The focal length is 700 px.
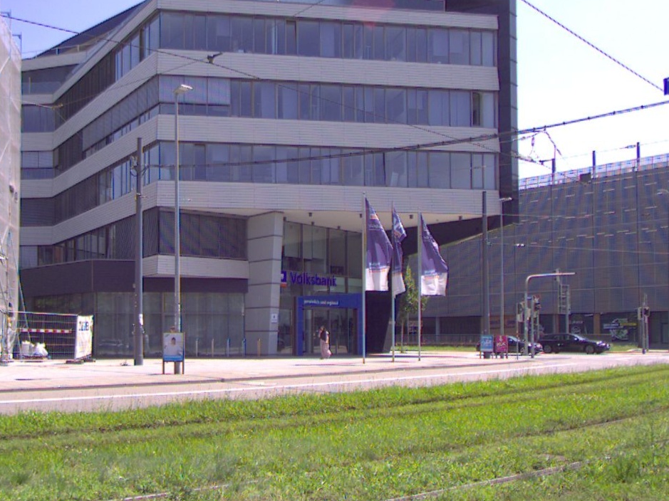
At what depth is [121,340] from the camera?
40.4 metres

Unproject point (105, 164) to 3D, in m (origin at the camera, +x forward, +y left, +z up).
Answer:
(45.48, 15.22, 5.59)

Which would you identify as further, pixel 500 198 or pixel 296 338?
pixel 500 198

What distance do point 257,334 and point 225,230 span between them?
6.36m

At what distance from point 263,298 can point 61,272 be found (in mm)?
12671

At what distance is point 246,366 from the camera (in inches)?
891

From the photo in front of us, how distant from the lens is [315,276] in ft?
156

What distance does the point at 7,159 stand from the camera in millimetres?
32770

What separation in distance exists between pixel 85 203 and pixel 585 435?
142ft

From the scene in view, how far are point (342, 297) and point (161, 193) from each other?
13.5 meters

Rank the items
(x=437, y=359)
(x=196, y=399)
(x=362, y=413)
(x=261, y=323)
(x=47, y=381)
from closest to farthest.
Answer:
(x=362, y=413) → (x=196, y=399) → (x=47, y=381) → (x=437, y=359) → (x=261, y=323)

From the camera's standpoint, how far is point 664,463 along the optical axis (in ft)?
24.5

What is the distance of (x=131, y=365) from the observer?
22.9m

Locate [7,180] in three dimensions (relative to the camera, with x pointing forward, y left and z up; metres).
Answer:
(33.24, 16.24, 3.47)

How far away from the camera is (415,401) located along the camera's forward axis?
13957 millimetres

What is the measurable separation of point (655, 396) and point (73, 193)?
42.6 meters

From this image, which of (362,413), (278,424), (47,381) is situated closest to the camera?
(278,424)

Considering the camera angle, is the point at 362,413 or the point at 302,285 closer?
the point at 362,413

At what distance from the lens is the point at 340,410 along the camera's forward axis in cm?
1202

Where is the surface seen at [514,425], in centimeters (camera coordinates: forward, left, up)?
(1065, -257, -246)

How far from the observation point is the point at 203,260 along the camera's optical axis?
40.7 m

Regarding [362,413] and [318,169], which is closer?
[362,413]

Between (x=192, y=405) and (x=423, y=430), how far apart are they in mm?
4172
